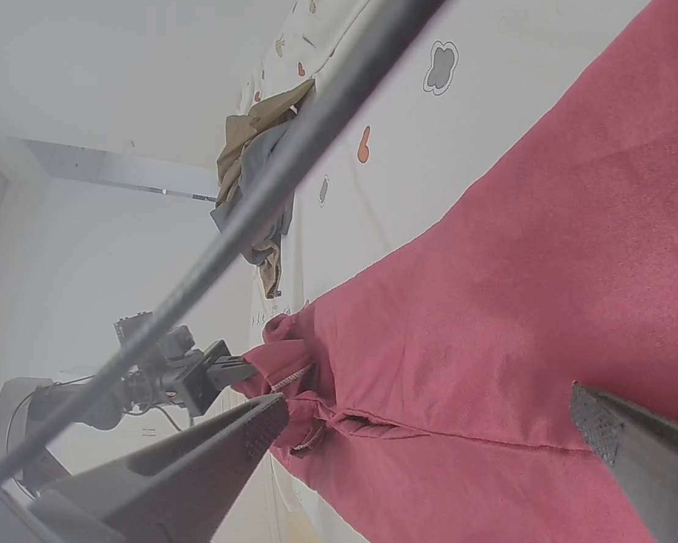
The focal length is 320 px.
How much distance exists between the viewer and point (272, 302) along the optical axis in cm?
79.4

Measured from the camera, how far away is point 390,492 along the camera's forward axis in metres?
0.20

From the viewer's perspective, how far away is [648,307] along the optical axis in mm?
51

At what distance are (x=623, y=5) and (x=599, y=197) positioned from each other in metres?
0.11

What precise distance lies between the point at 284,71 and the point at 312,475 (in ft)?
3.34

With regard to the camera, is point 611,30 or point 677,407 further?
point 611,30

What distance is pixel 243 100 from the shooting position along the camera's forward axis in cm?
130.8

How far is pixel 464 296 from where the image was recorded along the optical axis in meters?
0.12

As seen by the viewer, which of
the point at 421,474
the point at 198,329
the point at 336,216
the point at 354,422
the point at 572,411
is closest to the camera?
the point at 572,411

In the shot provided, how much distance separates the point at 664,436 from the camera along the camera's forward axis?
4.0 cm

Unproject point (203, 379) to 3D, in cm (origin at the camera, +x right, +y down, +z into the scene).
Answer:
(-16.6, 12.9, 38.1)

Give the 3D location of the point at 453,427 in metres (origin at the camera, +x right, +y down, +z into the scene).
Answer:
(0.044, 0.066, 0.120)

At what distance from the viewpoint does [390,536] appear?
198 millimetres

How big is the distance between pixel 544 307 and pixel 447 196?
128 mm

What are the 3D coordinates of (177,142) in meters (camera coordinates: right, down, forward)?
(-1.083, -0.791, 1.952)

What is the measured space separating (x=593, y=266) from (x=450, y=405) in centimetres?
8.4

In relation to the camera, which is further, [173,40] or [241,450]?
[173,40]

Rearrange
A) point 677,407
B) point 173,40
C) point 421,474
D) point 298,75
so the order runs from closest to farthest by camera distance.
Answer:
point 677,407 → point 421,474 → point 298,75 → point 173,40

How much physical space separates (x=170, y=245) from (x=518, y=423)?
3.66 metres

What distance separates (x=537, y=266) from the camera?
8.4 centimetres

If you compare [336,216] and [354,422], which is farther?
[336,216]

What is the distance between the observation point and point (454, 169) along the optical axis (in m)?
0.19

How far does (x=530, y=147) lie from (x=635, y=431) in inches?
3.40
